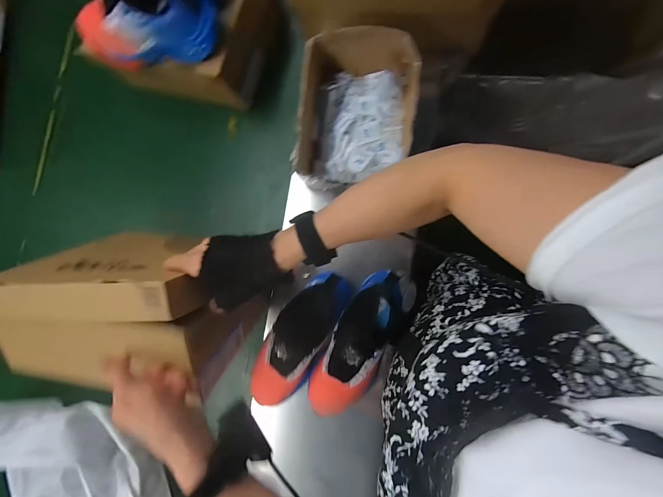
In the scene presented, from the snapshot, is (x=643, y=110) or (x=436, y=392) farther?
(x=643, y=110)

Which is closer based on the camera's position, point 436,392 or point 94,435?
point 436,392

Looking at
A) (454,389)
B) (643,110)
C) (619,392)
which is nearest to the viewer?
(619,392)

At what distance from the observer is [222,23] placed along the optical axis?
18.91 inches

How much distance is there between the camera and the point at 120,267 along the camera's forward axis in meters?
0.37

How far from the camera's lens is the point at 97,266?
0.39 metres

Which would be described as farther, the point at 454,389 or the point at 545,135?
the point at 545,135

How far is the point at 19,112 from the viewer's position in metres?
0.74

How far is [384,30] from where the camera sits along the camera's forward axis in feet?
1.44

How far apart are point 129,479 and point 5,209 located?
72.5 centimetres

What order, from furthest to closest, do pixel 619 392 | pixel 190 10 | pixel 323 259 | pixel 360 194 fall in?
pixel 190 10
pixel 323 259
pixel 360 194
pixel 619 392

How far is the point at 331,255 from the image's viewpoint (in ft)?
1.07

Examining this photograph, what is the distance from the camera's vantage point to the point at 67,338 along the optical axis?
385 mm

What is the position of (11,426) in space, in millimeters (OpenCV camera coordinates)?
(-487, 271, 451)

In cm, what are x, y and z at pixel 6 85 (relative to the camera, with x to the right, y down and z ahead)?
(-78.5, -39.5, 71.6)

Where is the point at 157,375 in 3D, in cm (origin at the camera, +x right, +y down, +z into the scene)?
(-19.1, 14.0, 32.5)

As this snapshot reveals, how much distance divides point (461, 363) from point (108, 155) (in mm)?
982

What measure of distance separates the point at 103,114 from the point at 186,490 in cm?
88.8

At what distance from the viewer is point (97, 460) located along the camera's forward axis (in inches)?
18.80

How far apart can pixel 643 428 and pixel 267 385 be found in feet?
1.49

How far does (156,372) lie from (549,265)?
374 millimetres

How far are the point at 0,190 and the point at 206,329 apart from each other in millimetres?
824

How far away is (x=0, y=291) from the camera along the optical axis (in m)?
0.34
